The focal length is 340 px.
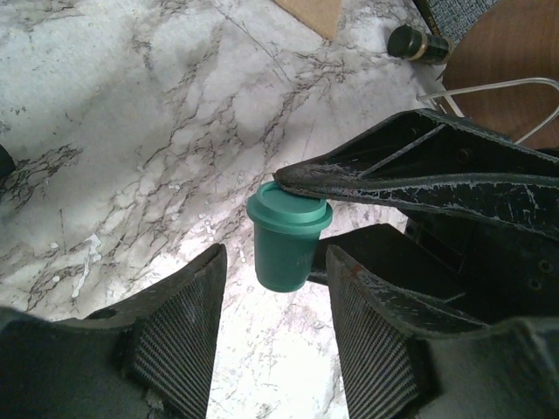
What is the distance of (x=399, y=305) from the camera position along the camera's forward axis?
8.3 cm

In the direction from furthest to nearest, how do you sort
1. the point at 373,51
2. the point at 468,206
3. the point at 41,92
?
the point at 373,51 → the point at 41,92 → the point at 468,206

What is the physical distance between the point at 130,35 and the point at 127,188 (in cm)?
14.3

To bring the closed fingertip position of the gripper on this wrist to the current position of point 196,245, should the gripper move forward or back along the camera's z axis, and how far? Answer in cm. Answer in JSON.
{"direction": "forward", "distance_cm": 14.6}

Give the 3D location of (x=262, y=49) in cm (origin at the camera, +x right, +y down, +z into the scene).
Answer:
(-1.9, -17.8, 37.6)

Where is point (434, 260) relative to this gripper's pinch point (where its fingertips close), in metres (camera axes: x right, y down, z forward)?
(0.087, 0.008, 0.028)

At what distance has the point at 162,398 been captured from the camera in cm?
7.2

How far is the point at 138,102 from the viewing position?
11.61 inches

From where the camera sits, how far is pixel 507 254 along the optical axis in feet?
0.490

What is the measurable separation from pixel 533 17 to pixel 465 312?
1.342 ft

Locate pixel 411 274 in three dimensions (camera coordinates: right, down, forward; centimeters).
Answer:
(6.5, 3.1, 16.7)

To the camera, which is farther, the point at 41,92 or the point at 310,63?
the point at 310,63

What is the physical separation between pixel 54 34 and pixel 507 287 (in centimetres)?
35.4

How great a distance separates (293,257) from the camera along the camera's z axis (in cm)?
14.3

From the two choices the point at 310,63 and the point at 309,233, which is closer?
the point at 309,233

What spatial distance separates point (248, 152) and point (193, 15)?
14.9cm

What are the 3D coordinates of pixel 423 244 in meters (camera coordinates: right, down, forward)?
(0.084, 0.020, 0.199)

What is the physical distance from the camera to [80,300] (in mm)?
245

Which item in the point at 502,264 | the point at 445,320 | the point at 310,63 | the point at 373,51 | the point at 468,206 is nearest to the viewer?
the point at 445,320

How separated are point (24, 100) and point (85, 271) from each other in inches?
5.31

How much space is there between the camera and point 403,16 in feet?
1.738

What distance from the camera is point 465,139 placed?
5.83 inches

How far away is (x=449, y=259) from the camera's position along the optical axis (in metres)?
0.180

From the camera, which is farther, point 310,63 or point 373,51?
point 373,51

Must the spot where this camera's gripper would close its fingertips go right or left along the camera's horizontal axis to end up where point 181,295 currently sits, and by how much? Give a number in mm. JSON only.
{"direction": "left", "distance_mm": 19}

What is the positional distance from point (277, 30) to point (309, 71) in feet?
0.192

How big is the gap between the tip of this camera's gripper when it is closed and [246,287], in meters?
0.171
